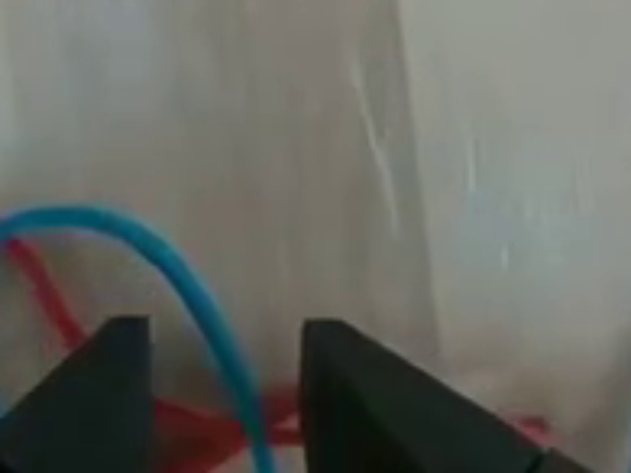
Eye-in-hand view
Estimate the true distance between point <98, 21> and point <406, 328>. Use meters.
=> 0.048 m
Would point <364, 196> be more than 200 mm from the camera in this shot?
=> No
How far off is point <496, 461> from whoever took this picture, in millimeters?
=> 79 mm
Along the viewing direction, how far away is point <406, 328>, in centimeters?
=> 12.0 cm
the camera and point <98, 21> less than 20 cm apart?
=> Yes
